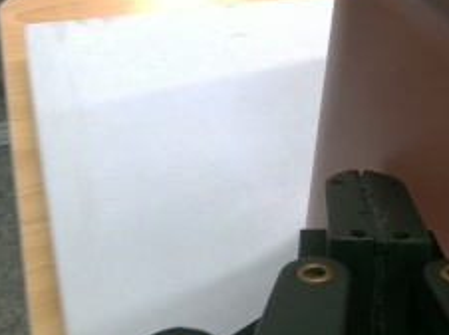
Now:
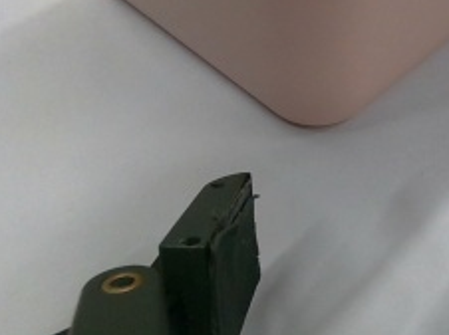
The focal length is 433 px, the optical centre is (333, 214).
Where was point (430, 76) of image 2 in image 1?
out of view
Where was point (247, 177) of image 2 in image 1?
on the gripper
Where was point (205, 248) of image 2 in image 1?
on the gripper
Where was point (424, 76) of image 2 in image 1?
out of view
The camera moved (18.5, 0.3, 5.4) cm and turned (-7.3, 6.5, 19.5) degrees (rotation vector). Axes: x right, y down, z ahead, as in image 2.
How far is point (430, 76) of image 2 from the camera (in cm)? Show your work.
Match in image 1: out of view, so can't triangulate
Depth: about 16.7 cm
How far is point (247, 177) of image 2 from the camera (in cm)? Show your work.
Match in image 1: it moves with the camera, so can't triangulate
Depth: about 9.9 cm
